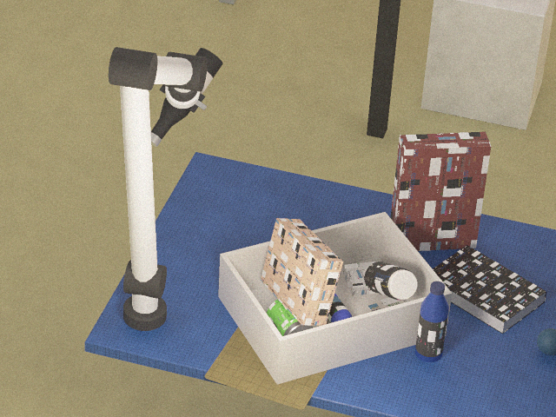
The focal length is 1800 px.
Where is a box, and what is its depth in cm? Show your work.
Pixel: (301, 271)
Edges: (290, 312), (312, 231)
Apparent size = sqrt((312 - 290)^2 + (312 - 231)^2) = 84 px
Physical size: about 17.8 cm
Depth = focal length * physical size / apparent size = 1800 * 17.8 / 84 = 381.4 cm
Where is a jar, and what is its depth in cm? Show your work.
Pixel: (390, 281)
Edges: (386, 295), (395, 266)
Apparent size = sqrt((395 - 386)^2 + (295 - 266)^2) = 30 px
Physical size: about 6.4 cm
Depth = focal length * physical size / apparent size = 1800 * 6.4 / 30 = 384.0 cm
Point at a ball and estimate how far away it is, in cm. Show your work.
Pixel: (547, 341)
Edges: (546, 329), (546, 354)
Apparent size = 354 - 329 = 25 px
Physical size: about 5.1 cm
Depth = focal length * physical size / apparent size = 1800 * 5.1 / 25 = 367.2 cm
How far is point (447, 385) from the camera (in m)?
3.73
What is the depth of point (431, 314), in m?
3.70
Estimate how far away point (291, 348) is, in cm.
366.0
